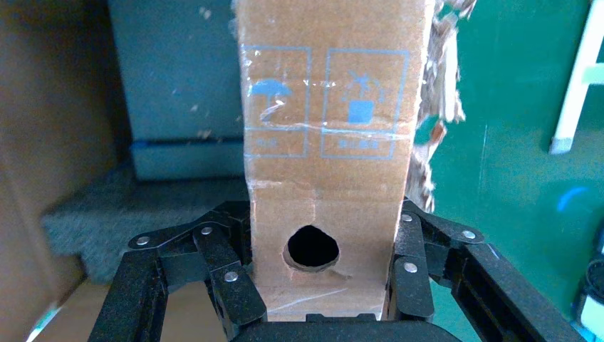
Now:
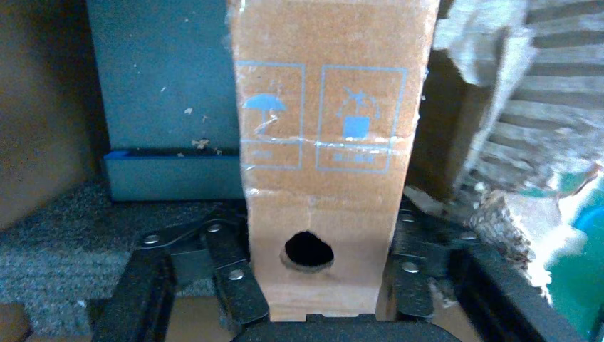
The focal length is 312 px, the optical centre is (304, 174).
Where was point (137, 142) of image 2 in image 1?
[155, 133]
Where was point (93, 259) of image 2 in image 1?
[133, 217]
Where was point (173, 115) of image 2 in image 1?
[182, 112]
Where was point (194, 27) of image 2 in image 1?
[197, 44]
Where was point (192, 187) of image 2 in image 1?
[199, 167]
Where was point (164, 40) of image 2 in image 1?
[174, 55]
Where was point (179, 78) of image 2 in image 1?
[186, 83]
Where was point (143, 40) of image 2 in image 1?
[159, 55]
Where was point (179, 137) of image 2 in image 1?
[187, 128]
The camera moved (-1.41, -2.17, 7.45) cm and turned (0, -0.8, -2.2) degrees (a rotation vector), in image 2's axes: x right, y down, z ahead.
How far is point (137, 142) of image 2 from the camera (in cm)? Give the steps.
Match in image 1: (155, 133)
Lens distortion: small
Without the rotation = (155, 133) rotated by (0, 0.8, 2.2) degrees = (162, 128)
Disparity in x = 162 − 137 = 25 px
Pixels from centre = 162 − 304 = -142 px
Depth = (focal length × move right − pixels from centre × move ahead) ÷ disparity = (312 × (-1.41) − (-142) × 7.45) ÷ 25 = (-439.92 − (-1057.9)) ÷ 25 = 617.98 ÷ 25 = 24.7 cm
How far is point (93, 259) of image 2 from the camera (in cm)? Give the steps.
Match in image 1: (133, 217)
Lens distortion: small
Without the rotation = (133, 217) rotated by (0, 0.8, 2.2) degrees = (137, 210)
Disparity in y = 210 − 259 = -49 px
Pixels from centre = 210 − 174 = 36 px
Depth = (focal length × move down − pixels from centre × move ahead) ÷ disparity = (312 × (-2.17) − 36 × 7.45) ÷ (-49) = (-677.04 − 268.2) ÷ (-49) = -945.24 ÷ (-49) = 19.3 cm
